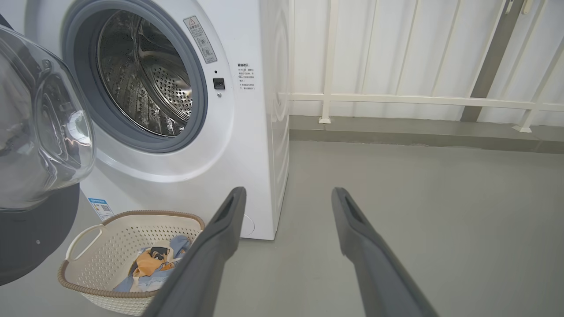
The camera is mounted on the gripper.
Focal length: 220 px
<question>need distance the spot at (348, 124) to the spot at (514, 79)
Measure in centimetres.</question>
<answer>Somewhere around 83.4 centimetres.</answer>
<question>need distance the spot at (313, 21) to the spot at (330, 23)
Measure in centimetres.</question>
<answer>Somewhere around 8.8 centimetres.</answer>
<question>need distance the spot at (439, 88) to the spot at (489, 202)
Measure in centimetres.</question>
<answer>Somewhere around 67.4 centimetres.</answer>
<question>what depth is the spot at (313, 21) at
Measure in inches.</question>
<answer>Looks like 42.3 inches.</answer>
